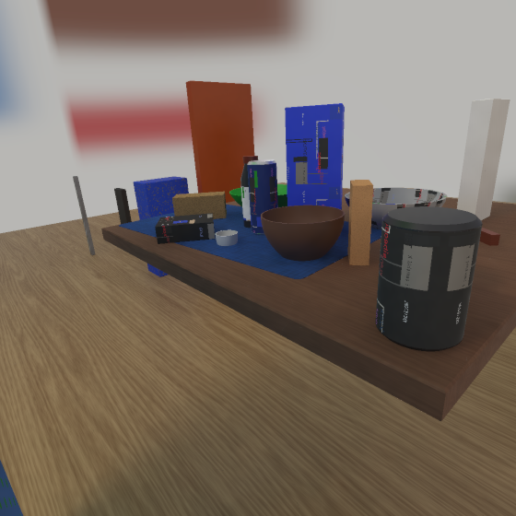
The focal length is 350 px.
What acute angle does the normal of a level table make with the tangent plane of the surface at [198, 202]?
0°
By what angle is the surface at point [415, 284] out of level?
90°
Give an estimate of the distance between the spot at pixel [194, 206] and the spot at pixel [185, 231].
17 cm
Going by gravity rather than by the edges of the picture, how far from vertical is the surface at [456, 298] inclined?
0°
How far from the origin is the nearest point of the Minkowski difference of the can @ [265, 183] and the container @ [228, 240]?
4 cm
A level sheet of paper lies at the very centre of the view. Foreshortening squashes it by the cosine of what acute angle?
70°
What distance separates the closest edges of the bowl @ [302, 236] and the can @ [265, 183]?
6 cm
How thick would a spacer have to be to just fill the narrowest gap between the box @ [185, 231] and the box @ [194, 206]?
9 cm
